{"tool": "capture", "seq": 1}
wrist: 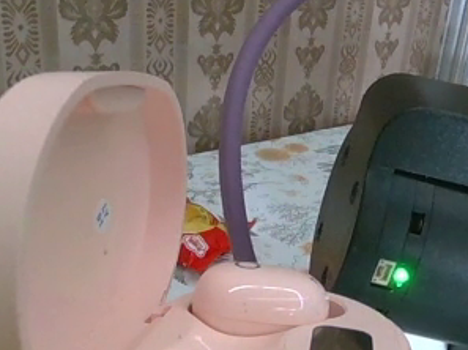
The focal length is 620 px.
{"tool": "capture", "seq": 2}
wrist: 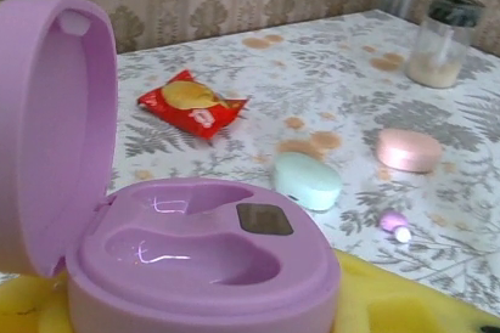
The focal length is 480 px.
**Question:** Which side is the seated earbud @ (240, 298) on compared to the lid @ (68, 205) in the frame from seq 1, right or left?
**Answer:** right

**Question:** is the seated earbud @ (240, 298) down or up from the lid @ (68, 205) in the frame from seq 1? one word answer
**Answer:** down

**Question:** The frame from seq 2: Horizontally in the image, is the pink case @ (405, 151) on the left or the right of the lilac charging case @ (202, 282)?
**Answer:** right

